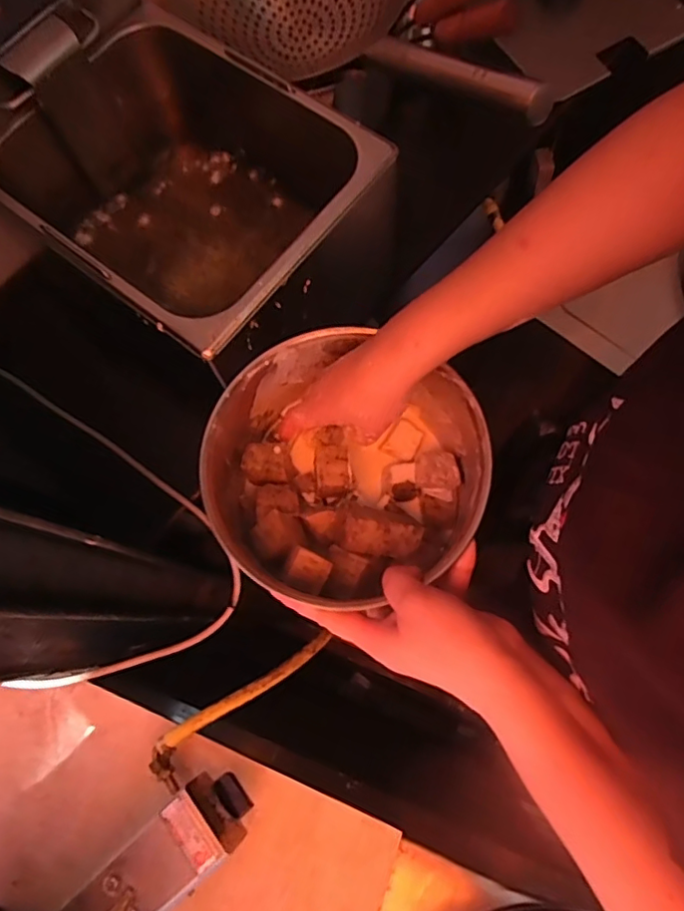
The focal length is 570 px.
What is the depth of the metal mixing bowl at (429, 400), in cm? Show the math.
Endpoints: (198, 468), (492, 468)
Actual size ~ 24.0 cm
Size in pixels = 492 - 198 = 294 px
Depth = focal length * actual size / size in pixels = 570 * 24.0 / 294 = 46.5 cm
